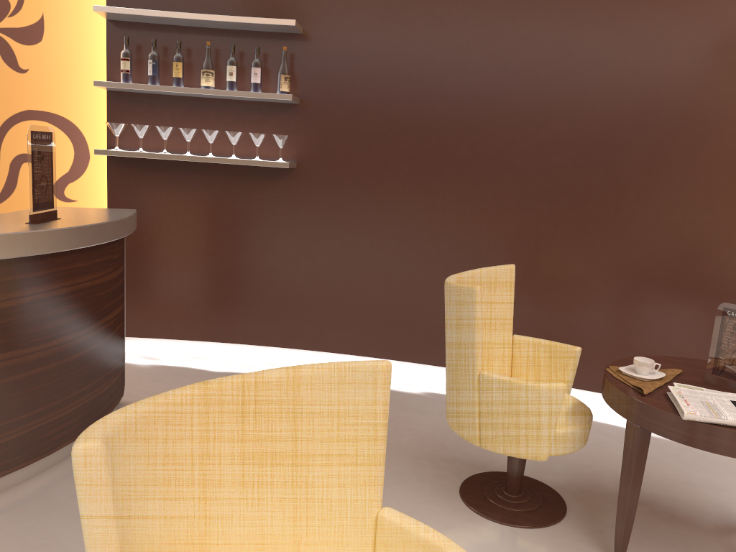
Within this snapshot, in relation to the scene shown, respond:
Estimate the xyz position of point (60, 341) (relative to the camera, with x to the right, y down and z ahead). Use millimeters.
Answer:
(-1351, 289, 2803)

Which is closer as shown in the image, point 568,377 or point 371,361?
point 371,361

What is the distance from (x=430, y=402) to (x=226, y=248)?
1755mm

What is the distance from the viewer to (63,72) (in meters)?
4.83

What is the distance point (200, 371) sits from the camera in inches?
167

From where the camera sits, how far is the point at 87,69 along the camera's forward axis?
191 inches

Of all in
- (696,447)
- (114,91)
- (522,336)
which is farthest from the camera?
(114,91)

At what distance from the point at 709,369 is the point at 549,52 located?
219cm

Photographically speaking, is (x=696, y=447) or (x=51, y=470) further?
(x=51, y=470)

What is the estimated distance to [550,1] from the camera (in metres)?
3.83

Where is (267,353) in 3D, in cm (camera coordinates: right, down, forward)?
(-74, 57, 468)

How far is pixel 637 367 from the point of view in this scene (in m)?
2.56

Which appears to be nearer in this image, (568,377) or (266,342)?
(568,377)

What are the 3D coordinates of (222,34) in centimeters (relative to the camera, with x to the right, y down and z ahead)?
(-96, -159, 419)

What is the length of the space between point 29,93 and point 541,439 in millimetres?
4466

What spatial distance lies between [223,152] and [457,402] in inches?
100

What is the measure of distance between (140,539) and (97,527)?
18 centimetres

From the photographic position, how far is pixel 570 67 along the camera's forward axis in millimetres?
3853

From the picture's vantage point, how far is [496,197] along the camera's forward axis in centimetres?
410

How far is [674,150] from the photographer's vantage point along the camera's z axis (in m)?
3.72

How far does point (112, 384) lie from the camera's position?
3.30 m

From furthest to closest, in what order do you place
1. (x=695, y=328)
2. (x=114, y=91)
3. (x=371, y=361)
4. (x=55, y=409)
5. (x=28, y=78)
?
1. (x=28, y=78)
2. (x=114, y=91)
3. (x=695, y=328)
4. (x=55, y=409)
5. (x=371, y=361)

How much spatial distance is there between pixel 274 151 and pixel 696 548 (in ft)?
10.7
